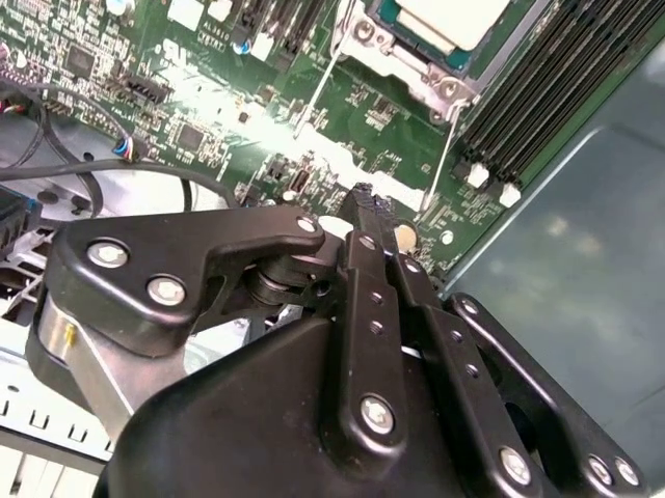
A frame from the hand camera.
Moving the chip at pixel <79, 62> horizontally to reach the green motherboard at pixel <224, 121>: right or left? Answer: right
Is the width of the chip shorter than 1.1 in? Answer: yes
